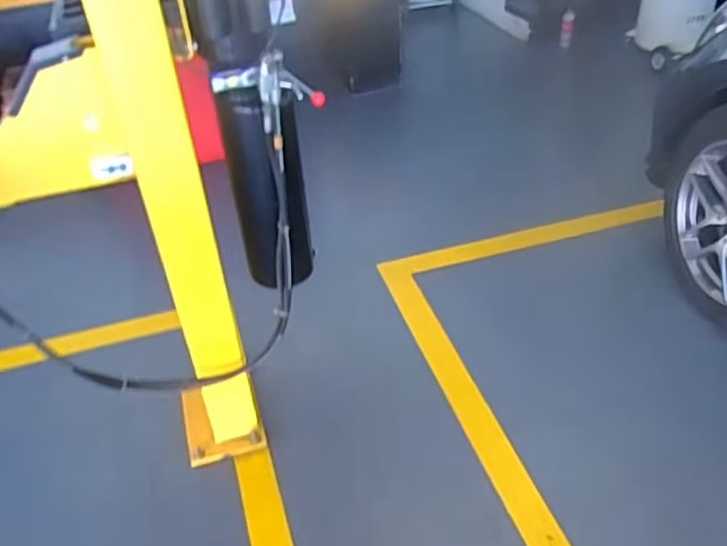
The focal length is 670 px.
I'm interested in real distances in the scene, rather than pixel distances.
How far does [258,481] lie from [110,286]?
36.04 inches

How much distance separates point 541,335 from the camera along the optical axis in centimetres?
252.3

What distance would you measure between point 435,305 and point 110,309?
119.5 cm

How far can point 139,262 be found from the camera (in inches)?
92.96

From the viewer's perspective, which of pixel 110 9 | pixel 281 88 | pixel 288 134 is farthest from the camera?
pixel 288 134

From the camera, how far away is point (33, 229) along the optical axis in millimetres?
1916

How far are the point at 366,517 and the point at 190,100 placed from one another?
1.236m

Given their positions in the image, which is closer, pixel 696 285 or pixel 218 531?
pixel 218 531

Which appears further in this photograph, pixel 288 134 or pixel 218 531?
pixel 218 531

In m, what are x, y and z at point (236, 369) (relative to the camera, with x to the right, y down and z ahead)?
(-0.354, 0.269, 1.830)

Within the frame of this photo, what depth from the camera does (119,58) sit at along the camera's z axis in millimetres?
1292

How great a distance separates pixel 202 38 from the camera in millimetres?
1352

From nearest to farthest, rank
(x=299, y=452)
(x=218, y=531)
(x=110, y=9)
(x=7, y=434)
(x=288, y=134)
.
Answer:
(x=110, y=9), (x=288, y=134), (x=7, y=434), (x=218, y=531), (x=299, y=452)

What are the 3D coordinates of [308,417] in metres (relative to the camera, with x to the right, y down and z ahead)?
(-0.197, 0.520, 2.374)

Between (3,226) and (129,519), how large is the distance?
907mm

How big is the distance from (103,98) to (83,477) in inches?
44.00

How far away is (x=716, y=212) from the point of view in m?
2.140

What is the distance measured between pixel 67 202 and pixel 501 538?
1555mm

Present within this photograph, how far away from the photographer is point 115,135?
138.6 centimetres

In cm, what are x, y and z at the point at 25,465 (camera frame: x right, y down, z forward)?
(-93.2, 53.0, 178.3)

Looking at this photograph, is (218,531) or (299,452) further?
(299,452)

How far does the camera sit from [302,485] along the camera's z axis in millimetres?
2073

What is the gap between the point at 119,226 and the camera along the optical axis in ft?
7.343
